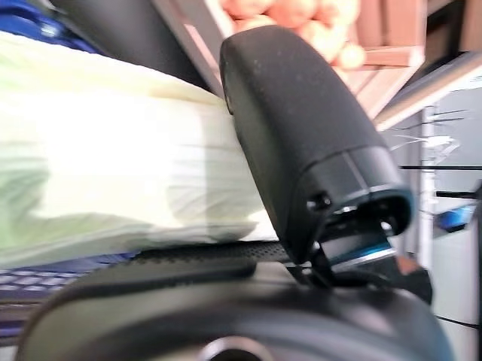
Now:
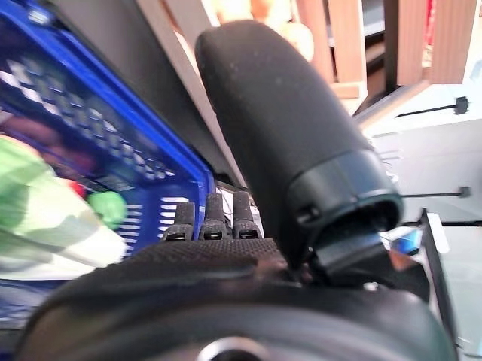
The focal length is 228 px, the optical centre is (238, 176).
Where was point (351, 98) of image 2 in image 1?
[401, 67]
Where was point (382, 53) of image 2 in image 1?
[451, 6]
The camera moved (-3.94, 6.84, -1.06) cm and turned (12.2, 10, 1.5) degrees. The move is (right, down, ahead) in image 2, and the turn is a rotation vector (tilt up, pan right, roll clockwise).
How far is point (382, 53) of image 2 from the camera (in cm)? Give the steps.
Match in image 1: (451, 6)
Lens distortion: too large to triangulate
Estimated depth ~ 53.5 cm
